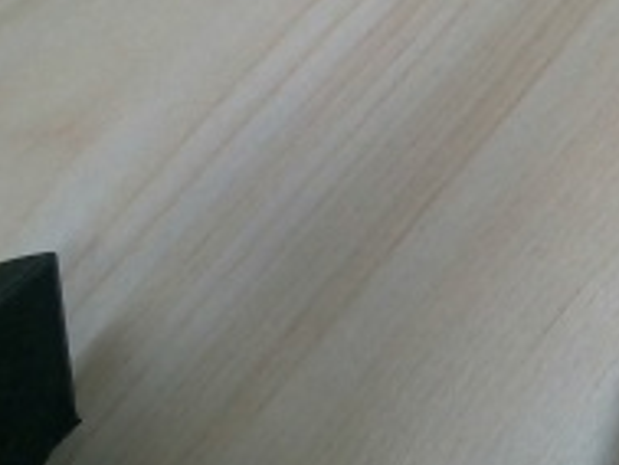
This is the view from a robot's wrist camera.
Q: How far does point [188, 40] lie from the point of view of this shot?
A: around 0.123 meters
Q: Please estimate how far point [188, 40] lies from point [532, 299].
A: around 0.071 meters
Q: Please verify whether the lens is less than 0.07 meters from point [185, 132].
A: nope
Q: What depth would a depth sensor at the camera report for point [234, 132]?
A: around 0.117 meters
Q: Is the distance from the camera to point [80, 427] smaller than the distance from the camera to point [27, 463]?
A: nope
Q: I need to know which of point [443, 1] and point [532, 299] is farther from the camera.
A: point [443, 1]
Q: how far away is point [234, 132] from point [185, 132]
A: around 0.008 meters
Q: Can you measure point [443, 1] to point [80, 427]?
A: around 0.092 meters
